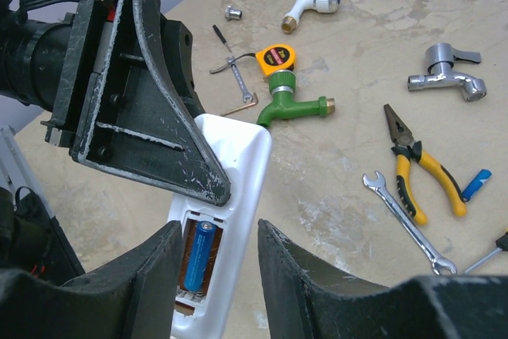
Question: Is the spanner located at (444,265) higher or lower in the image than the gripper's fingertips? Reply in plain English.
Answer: The spanner located at (444,265) is lower in the image.

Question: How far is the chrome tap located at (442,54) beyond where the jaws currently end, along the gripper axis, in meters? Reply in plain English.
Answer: The forward distance from the fingertips along the gripper's pointing direction to the chrome tap located at (442,54) is 0.294 m.

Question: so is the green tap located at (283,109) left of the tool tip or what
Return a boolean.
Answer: False

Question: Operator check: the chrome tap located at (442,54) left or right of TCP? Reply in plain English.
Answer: Relative to the end effector, the chrome tap located at (442,54) falls on the right.

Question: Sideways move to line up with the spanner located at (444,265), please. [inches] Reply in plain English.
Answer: For the fingers to line up with the spanner located at (444,265), the hand should shift 8.9 in to the right.

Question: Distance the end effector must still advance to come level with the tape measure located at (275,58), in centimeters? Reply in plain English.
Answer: For the fingertips to be even with the tape measure located at (275,58), the arm must advance 36.9 cm.

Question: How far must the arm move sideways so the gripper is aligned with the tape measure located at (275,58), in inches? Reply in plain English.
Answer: For the fingers to line up with the tape measure located at (275,58), the hand should shift 3.3 in to the right.

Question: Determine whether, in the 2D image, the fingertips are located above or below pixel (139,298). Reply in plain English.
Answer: The fingertips appear above pixel (139,298) in the 2D image.

